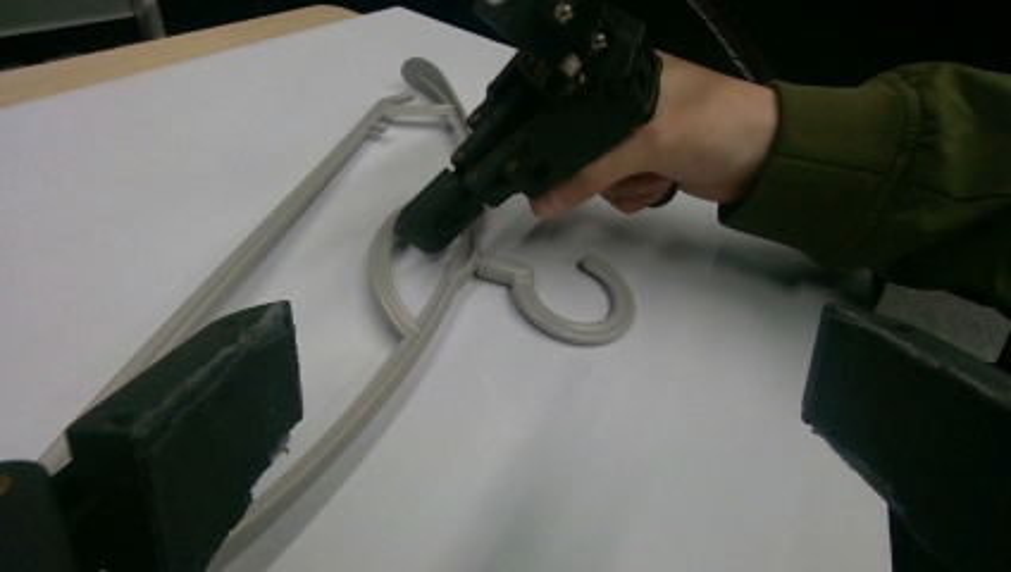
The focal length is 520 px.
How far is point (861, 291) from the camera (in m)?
0.324
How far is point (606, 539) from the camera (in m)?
0.184
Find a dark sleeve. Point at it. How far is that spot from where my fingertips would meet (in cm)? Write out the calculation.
Where the fingertips would meet: at (549, 320), depth ≈ 11.4 cm
Dark sleeve: at (883, 189), depth ≈ 24.8 cm
Forward = object depth - fingertip depth = 24.8 - 11.4 = 13.4 cm
Right of the fingertips ≈ 17.3 cm
Down from the fingertips ≈ -5.4 cm
Total distance = sqrt(forward^2 + right^2 + down^2) = sqrt(13.4^2 + 17.3^2 + (-5.4)^2) = 22.5 cm
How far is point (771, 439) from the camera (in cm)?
22.9
